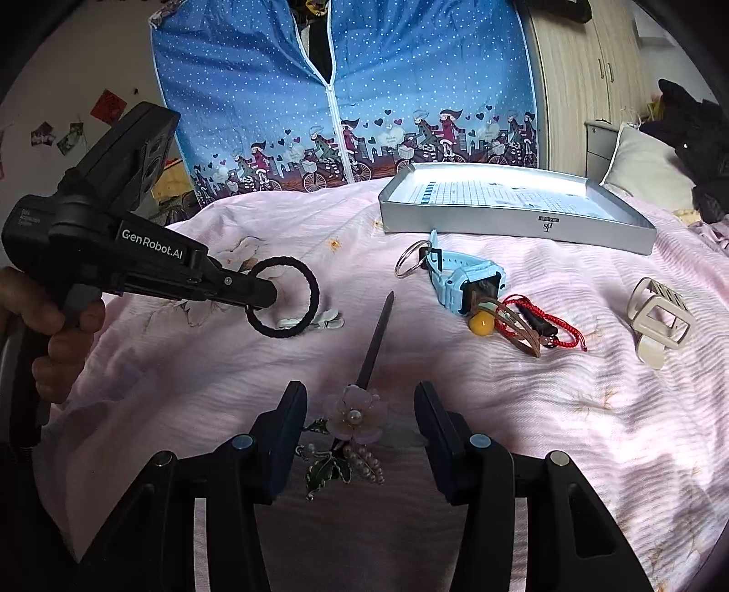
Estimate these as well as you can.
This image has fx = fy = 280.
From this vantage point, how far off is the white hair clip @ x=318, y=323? 8.4 inches.
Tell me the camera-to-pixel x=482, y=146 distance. 32.1 inches.
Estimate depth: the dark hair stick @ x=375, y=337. 7.5 inches.
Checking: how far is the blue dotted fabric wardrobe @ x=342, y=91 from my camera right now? 29.5 inches.
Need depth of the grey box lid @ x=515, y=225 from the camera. 9.6 inches.
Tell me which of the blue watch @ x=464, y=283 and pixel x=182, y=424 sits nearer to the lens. Pixel x=182, y=424.
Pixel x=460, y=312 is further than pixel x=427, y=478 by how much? 4.0 inches.
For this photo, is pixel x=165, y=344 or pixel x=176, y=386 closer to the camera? Pixel x=176, y=386.
